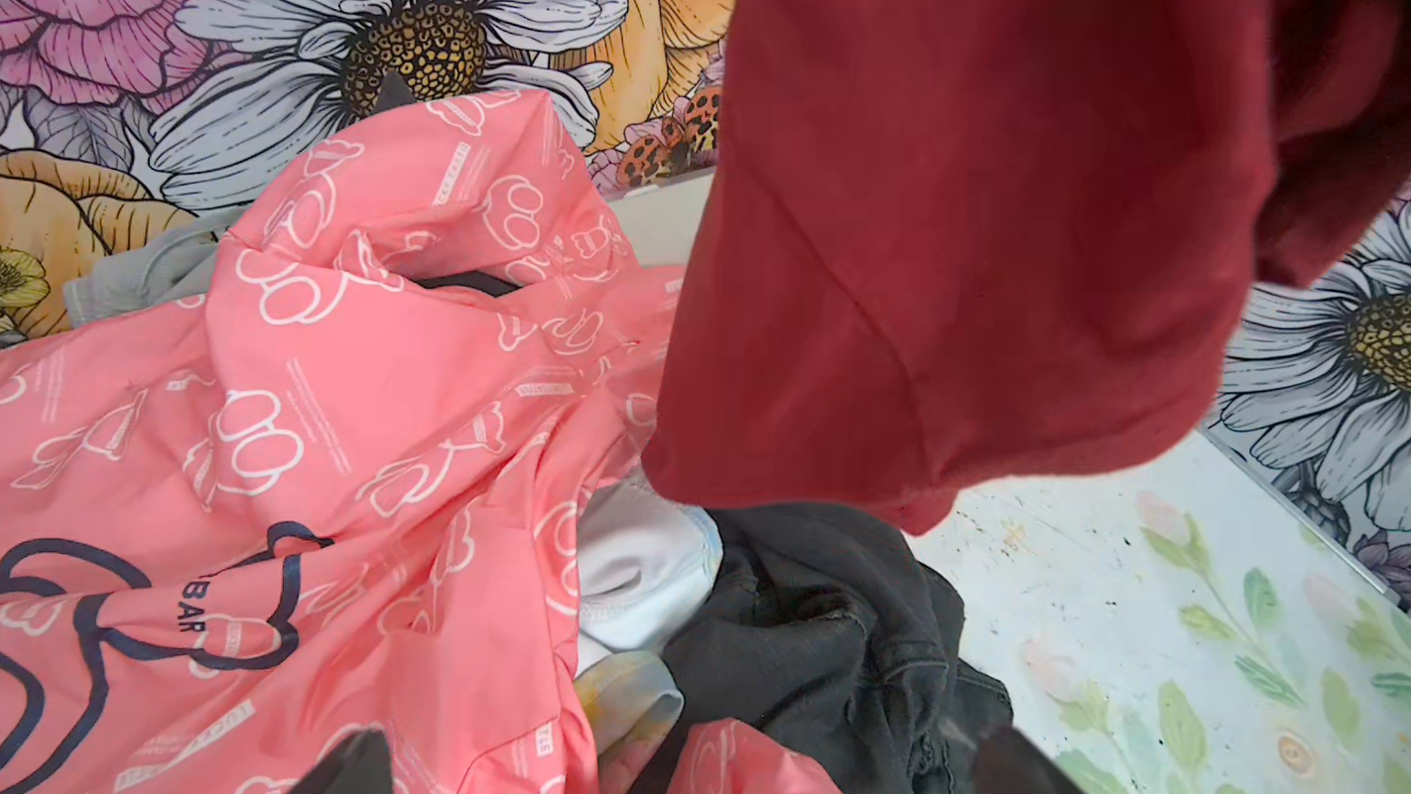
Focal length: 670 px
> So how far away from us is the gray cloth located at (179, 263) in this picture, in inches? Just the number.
15.6
